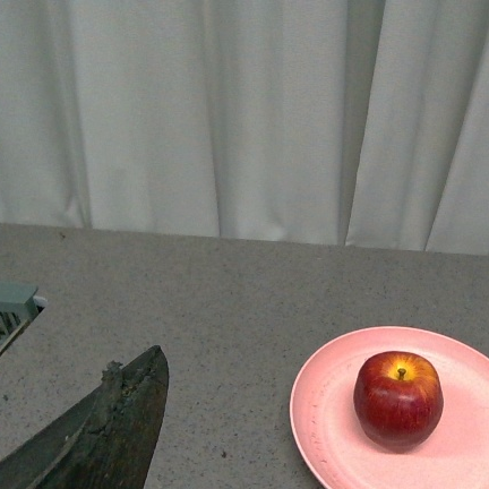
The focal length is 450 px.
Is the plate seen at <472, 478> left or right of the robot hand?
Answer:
right
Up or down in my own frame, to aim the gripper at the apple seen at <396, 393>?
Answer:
down
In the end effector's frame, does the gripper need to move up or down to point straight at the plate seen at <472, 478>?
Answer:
down
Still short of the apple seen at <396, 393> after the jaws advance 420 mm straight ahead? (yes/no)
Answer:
no
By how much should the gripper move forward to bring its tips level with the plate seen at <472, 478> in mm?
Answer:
165
